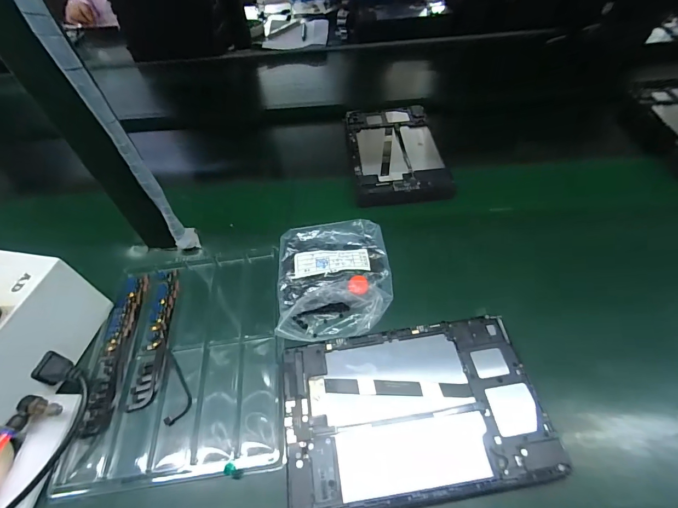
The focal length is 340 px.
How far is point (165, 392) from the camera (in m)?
0.393
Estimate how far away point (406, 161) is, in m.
0.590
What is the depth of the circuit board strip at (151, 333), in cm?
41.9
